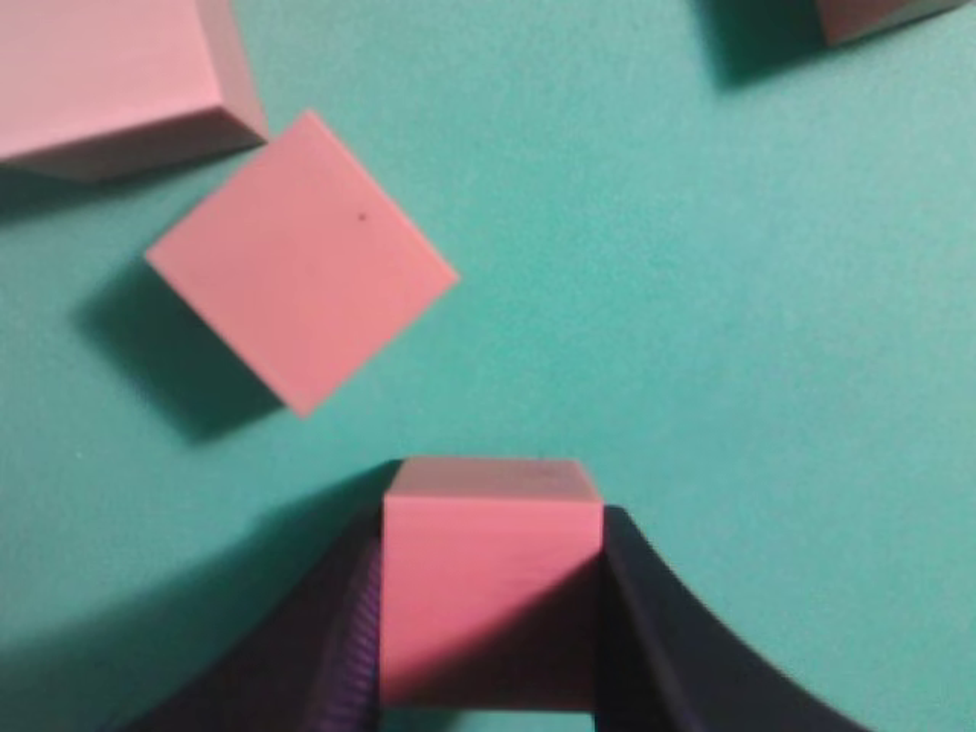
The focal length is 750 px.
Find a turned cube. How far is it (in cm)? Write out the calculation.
Location: (301, 260)
Endpoints: (227, 182), (377, 351)
Span in the image = √((377 - 227)² + (351 - 182)²) = 226 px
Actual span ≈ 3.0 cm
Distance = focal length × actual span / span in the image = 750 × 3.0 / 226 = 10.0 cm
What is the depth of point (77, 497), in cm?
13.1
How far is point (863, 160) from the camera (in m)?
0.136
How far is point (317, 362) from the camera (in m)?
0.103
